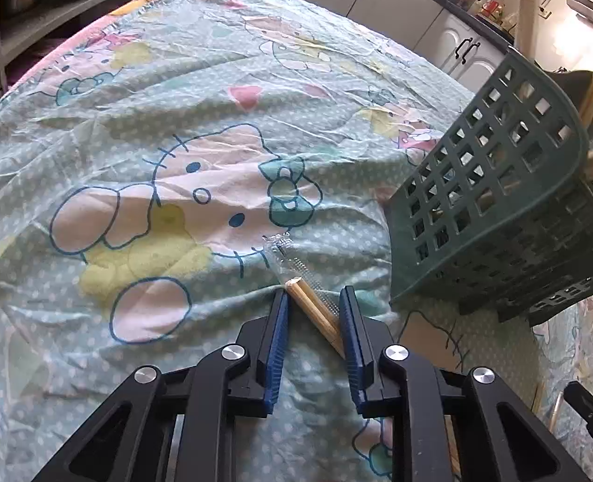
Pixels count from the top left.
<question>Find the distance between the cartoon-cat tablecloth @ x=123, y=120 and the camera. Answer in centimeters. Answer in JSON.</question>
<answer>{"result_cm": 12.7}</answer>
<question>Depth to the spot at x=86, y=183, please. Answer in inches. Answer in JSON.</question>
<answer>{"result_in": 4.1}</answer>
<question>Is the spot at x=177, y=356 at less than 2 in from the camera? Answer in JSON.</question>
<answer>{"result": false}</answer>
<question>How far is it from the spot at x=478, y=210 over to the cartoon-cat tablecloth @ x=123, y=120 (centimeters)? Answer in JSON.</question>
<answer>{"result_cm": 17.8}</answer>
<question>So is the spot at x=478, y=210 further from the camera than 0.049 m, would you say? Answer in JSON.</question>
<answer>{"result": true}</answer>
